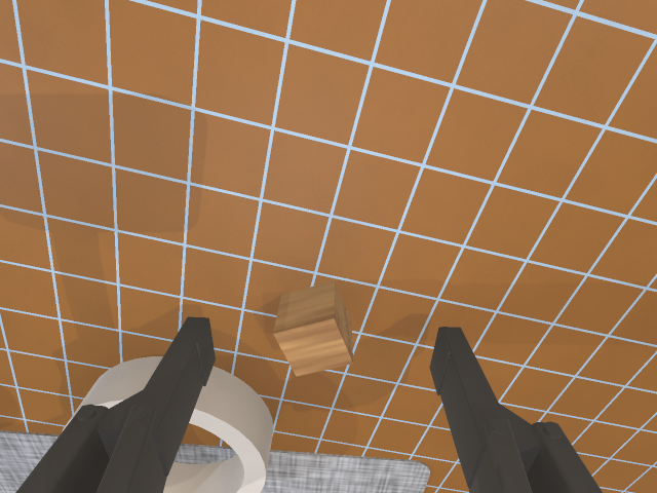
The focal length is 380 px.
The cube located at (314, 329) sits 5in from the camera.
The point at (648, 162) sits 5in from the camera.
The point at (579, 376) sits 7in from the camera.
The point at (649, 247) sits 6in from the camera.
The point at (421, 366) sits 7in from the camera.
